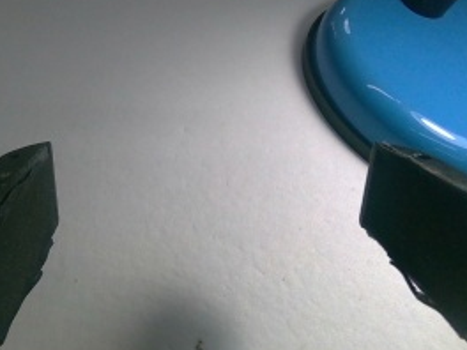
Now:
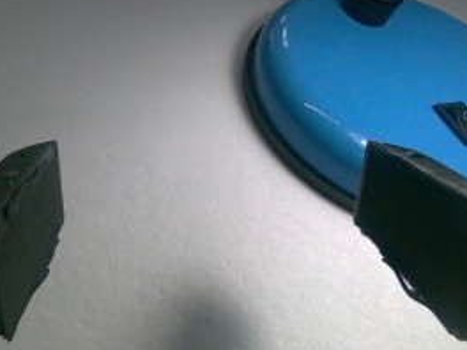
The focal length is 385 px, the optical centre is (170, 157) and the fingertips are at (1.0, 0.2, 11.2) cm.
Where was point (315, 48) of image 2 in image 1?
[376, 36]
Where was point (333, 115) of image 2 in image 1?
[395, 95]
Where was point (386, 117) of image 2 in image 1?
[447, 101]
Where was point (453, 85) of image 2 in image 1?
out of view
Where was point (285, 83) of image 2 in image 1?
[347, 66]
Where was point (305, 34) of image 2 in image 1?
[365, 23]
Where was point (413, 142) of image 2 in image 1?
out of view
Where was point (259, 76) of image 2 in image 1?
[320, 61]
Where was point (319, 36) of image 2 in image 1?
[379, 25]
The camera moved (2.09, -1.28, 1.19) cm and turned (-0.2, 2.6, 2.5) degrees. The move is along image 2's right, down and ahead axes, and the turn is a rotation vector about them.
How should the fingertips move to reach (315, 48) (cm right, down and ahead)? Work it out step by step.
In image 1: (376, 36)
Lens distortion: small
Without the rotation = (376, 36) rotated by (0.2, -2.6, -2.5) degrees = (349, 29)
Shift in x = 349 - 315 = 34 px
Pixels from centre = 349 - 170 = 179 px
Depth = (focal length * move right - pixels from centre * move ahead) / shift = (385 * 2.09 - 179 * 1.19) / 34 = (804.65 - 213.01) / 34 = 591.64 / 34 = 17.4 cm
Right of the camera = (x - centre x) * depth / focal length = (315 - 170) * 17.4 / 385 = 6.6 cm
Down from the camera = (y - centre y) * depth / focal length = (48 - 157) * 17.4 / 385 = -4.9 cm
From the fingertips = (right, down, depth) - fingertips = (6.6, -4.9, 17.4) - (1.0, 0.2, 11.2) = (5.6, -5.1, 6.2) cm
Between the fingers? no
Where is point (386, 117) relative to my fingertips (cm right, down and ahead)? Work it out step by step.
In image 1: (447, 101)
Lens distortion: small
Without the rotation = (447, 101) rotated by (0.2, -2.6, -2.5) degrees = (419, 90)
Shift in x = 419 - 386 = 33 px
Pixels from centre = 419 - 170 = 249 px
Depth = (focal length * move right - pixels from centre * move ahead) / shift = (385 * 2.09 - 249 * 1.19) / 33 = (804.65 - 296.31) / 33 = 508.34 / 33 = 15.4 cm
Right of the camera = (x - centre x) * depth / focal length = (386 - 170) * 15.4 / 385 = 8.6 cm
Down from the camera = (y - centre y) * depth / focal length = (117 - 157) * 15.4 / 385 = -1.6 cm
From the fingertips = (right, down, depth) - fingertips = (8.6, -1.6, 15.4) - (1.0, 0.2, 11.2) = (7.6, -1.8, 4.2) cm
Between the fingers? no
